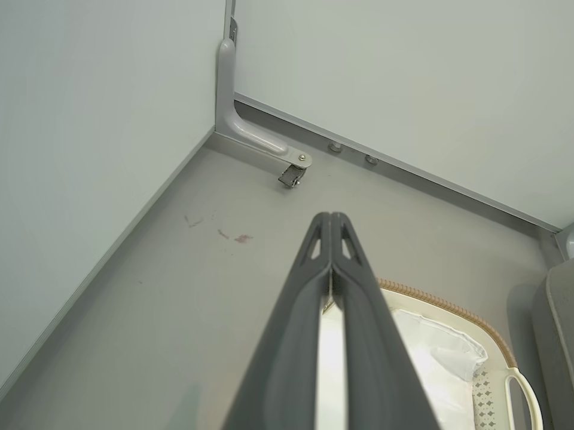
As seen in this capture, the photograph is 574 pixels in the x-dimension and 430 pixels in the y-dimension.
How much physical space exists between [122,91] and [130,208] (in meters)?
0.17

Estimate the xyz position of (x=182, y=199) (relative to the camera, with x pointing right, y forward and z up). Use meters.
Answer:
(-0.197, 0.585, 0.030)

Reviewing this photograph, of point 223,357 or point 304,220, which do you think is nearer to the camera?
point 223,357

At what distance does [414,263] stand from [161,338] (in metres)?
0.49

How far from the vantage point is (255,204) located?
24.15 inches

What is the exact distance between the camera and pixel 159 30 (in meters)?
0.32

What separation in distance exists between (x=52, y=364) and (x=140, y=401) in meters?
0.12

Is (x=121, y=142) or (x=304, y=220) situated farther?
(x=304, y=220)

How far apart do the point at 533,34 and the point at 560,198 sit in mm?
425

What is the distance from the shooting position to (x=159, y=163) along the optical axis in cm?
45.2

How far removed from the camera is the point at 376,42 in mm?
508

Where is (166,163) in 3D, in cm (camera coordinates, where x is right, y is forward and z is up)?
(-18.3, 47.2, 7.9)

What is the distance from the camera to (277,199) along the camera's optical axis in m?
0.64

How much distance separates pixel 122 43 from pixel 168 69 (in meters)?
0.09

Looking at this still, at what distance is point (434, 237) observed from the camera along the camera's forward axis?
2.199ft

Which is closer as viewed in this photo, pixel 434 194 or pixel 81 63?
pixel 81 63

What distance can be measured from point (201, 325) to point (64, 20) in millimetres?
399

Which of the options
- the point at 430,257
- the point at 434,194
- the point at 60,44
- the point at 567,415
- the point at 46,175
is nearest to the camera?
the point at 60,44

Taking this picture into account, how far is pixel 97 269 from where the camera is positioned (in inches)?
16.00

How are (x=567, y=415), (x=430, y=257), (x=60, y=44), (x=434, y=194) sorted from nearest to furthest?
(x=60, y=44) → (x=567, y=415) → (x=430, y=257) → (x=434, y=194)

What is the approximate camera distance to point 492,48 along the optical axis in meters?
0.45

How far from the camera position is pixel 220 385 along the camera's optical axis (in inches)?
16.71

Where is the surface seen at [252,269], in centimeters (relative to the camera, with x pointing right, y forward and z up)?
(-5.8, 53.3, -9.7)
